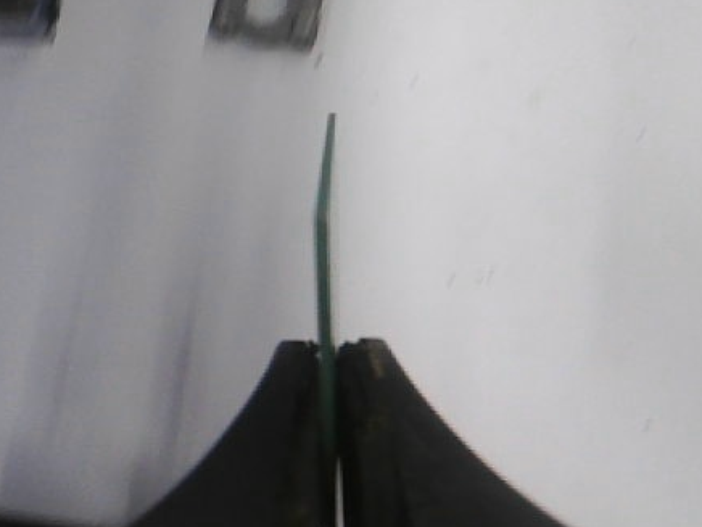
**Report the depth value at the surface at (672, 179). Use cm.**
34.4 centimeters.

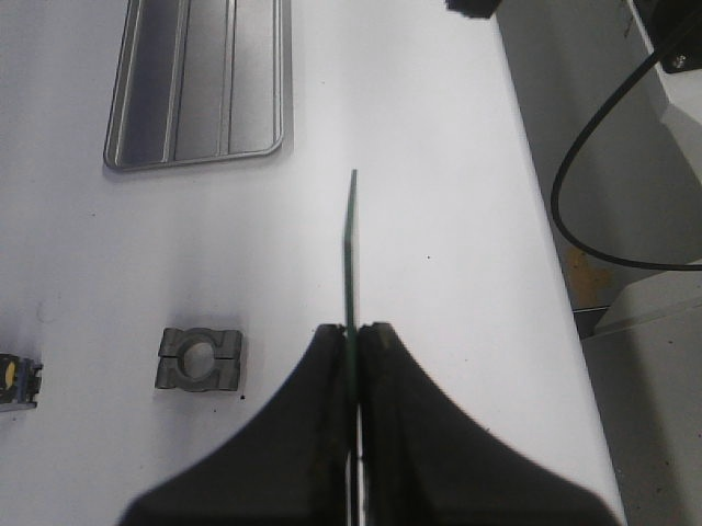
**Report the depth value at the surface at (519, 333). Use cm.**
33.5 centimeters.

